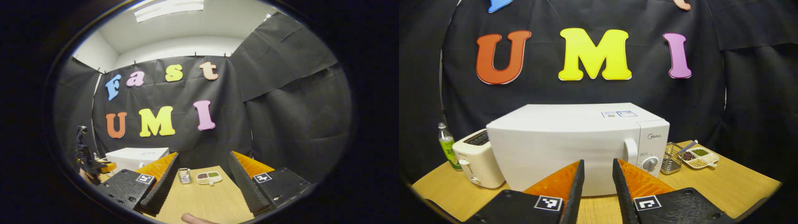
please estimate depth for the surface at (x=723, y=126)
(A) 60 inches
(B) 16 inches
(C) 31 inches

(C) 31 inches

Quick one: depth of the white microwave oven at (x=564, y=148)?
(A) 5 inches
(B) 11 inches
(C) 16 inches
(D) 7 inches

(B) 11 inches

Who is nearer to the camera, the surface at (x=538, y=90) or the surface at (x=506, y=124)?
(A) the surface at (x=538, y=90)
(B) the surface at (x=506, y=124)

(B) the surface at (x=506, y=124)

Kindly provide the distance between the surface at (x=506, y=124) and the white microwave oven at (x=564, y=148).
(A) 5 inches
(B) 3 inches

(A) 5 inches

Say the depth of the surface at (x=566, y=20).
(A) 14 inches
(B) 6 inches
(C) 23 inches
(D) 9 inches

(C) 23 inches

